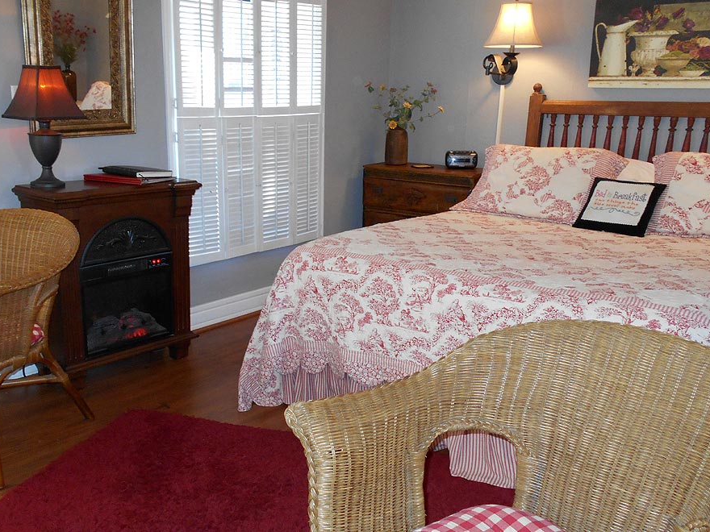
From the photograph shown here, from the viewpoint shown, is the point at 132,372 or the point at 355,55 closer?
the point at 132,372

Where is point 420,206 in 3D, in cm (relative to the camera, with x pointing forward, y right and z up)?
(449, 41, 37)

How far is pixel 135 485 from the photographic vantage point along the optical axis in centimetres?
235

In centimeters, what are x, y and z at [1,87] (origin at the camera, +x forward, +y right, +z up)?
(291, -148, 75)

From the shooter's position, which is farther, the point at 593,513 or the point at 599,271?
the point at 599,271

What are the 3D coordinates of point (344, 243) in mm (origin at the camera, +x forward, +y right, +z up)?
(2855, -41, 89)

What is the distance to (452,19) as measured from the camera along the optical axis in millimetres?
4658

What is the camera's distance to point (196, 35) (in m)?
3.55

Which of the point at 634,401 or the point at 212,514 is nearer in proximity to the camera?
the point at 634,401

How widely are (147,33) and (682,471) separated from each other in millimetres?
3005

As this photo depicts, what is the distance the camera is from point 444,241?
299 centimetres

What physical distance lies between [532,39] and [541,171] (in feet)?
3.04

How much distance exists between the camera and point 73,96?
3.12m

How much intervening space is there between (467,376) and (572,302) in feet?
2.93

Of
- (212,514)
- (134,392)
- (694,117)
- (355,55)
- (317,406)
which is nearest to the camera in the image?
(317,406)

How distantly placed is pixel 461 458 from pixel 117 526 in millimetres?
1163

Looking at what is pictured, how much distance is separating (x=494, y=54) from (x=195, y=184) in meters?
2.22

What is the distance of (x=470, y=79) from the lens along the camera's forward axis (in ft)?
15.2

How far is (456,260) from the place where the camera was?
265 cm

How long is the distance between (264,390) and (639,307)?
59.3 inches

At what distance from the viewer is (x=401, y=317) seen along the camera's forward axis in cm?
257

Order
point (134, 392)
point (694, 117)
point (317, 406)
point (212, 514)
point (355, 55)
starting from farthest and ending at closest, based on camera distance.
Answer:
point (355, 55) > point (694, 117) > point (134, 392) > point (212, 514) > point (317, 406)

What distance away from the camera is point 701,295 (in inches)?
91.0
